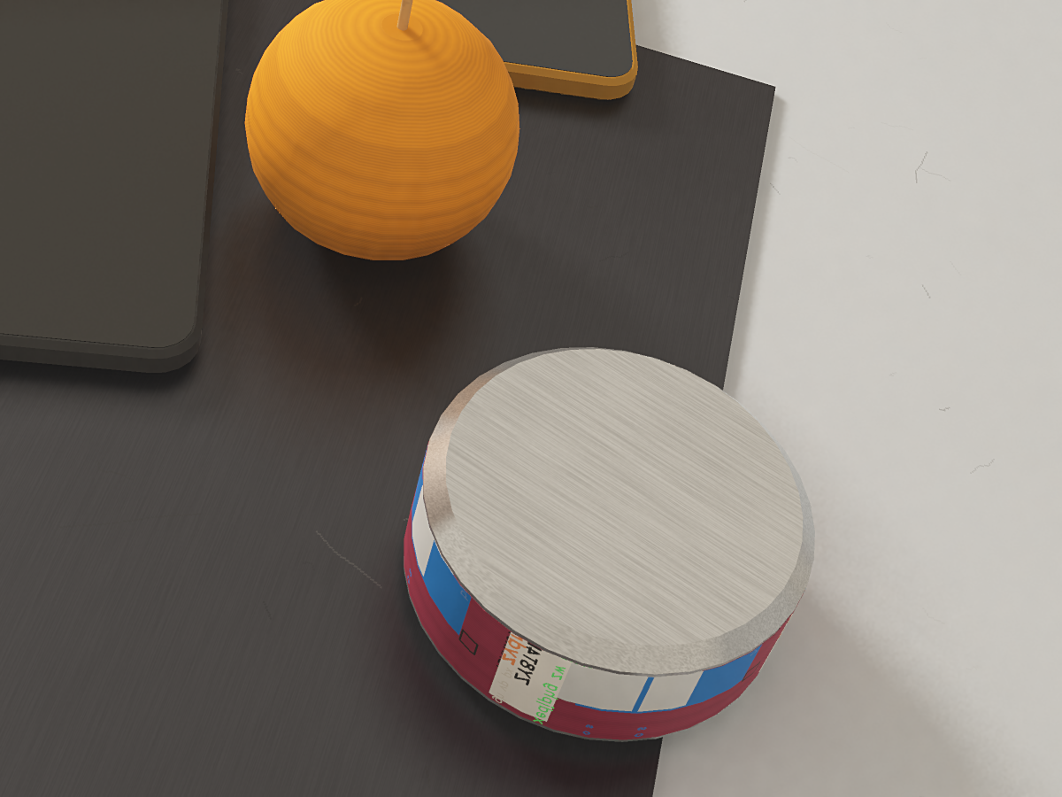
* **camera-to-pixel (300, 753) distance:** 36 cm
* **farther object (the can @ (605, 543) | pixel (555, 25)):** pixel (555, 25)
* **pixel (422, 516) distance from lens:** 37 cm
